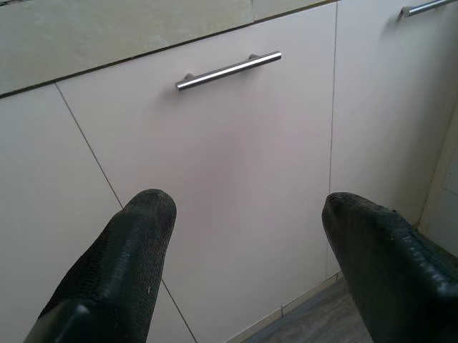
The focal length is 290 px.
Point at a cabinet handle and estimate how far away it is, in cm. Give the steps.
Pixel: (230, 70)
Edges: (174, 85), (281, 52)
Size in pixels = sqrt((281 - 174)^2 + (85 - 52)^2) = 112 px
True size ≈ 14.1 cm
Depth = focal length * true size / size in pixels = 290 * 14.1 / 112 = 36.5 cm
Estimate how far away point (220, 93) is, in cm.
39.1
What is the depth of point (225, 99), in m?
0.400
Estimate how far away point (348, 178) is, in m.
0.627
